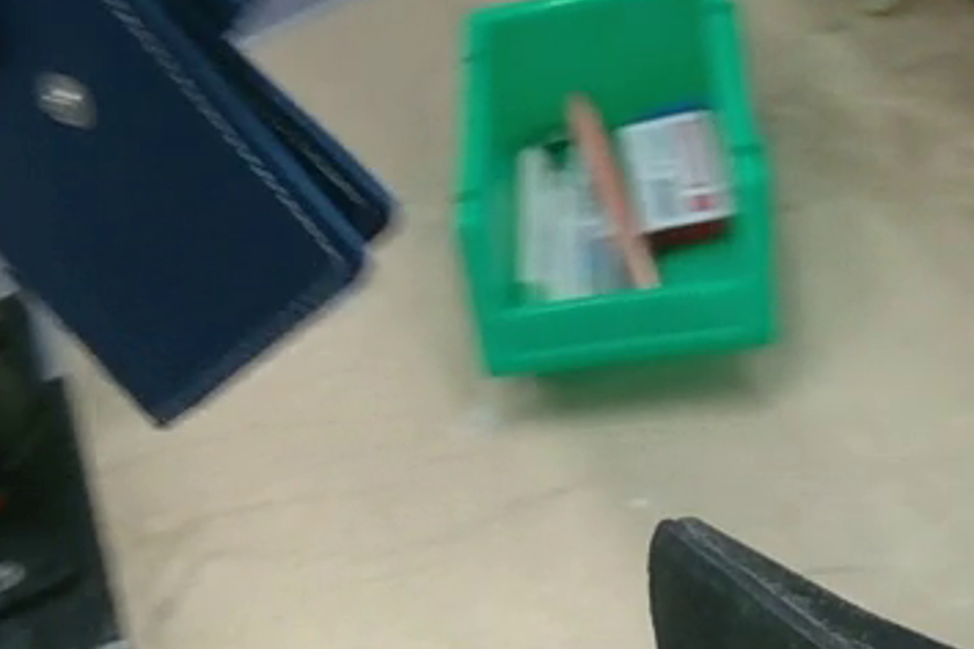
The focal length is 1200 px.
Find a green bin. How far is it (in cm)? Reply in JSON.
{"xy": [631, 42], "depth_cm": 56.2}
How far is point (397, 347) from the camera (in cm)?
57.3
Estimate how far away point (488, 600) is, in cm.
48.2
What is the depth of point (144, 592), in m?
0.541
